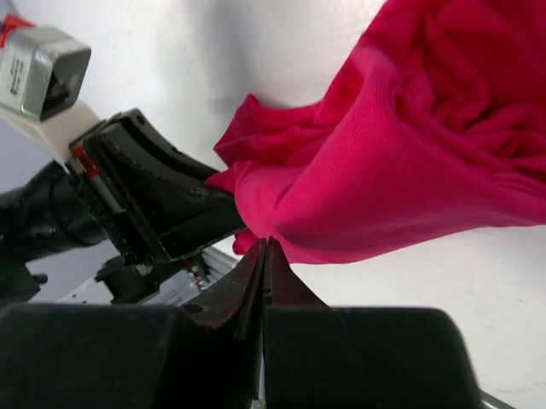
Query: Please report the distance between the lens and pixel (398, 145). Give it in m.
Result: Somewhere near 0.111 metres.
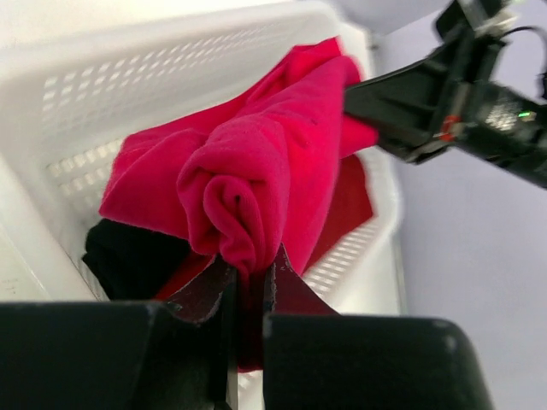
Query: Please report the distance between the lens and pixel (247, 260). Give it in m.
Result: Somewhere near 0.109 metres.
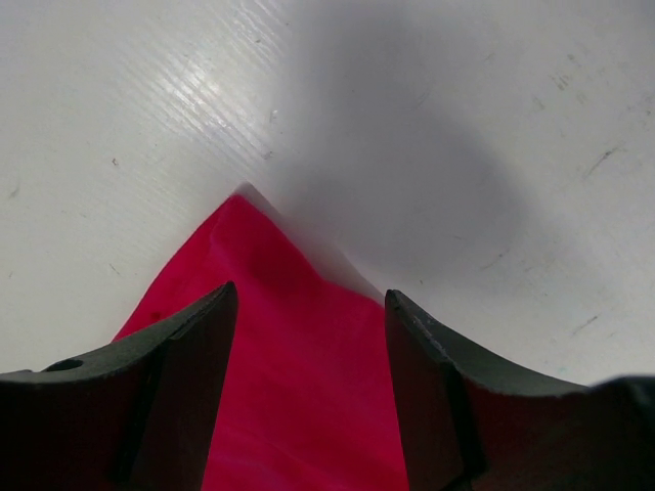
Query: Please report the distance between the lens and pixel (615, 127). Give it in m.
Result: Somewhere near 0.151 metres.
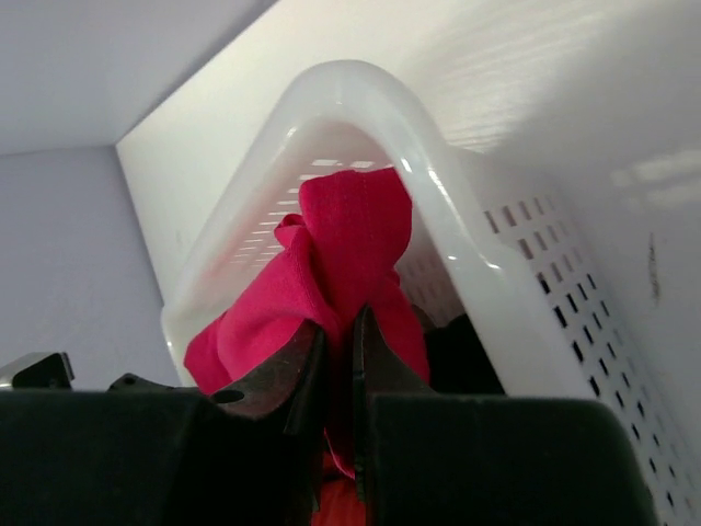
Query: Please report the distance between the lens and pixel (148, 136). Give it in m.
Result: Somewhere near 0.611 metres.
